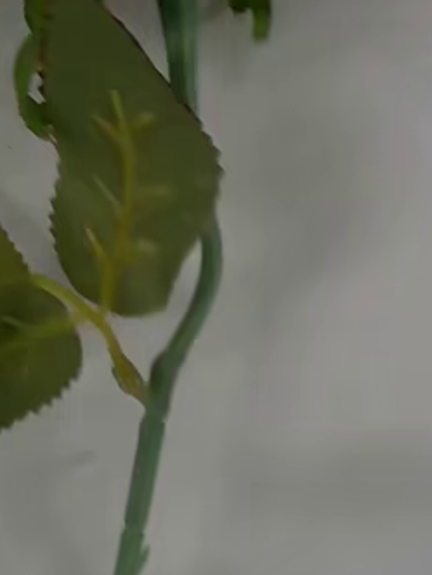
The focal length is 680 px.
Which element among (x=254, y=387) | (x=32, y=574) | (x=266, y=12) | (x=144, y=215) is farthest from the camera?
(x=32, y=574)

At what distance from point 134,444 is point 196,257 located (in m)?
0.056

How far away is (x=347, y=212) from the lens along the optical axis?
159mm

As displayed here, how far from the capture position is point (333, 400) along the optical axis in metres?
0.176

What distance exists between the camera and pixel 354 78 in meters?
0.148

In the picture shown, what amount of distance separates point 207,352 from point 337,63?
0.075 meters

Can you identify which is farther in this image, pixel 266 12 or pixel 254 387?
pixel 254 387

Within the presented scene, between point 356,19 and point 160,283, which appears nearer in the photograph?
point 160,283

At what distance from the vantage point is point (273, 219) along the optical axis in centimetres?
16.0

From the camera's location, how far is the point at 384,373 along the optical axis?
172 mm

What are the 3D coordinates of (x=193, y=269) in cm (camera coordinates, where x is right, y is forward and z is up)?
(-0.5, 16.5, 0.4)

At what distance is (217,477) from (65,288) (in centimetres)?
6.7

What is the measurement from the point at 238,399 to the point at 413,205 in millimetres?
65

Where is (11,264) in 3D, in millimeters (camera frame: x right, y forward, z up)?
(-49, 162, 6)

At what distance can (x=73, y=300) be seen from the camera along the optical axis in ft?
0.546

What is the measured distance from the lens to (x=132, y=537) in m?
0.194

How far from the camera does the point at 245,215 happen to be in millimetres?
160

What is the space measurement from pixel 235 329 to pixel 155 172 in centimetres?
6.8

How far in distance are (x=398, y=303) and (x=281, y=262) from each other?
30 mm

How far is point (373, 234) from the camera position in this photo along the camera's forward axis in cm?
16.0

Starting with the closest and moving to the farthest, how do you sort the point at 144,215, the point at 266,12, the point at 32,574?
the point at 144,215
the point at 266,12
the point at 32,574

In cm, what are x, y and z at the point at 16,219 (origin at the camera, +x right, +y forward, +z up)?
(-4.7, 16.2, 1.6)

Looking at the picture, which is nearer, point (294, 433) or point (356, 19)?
point (356, 19)
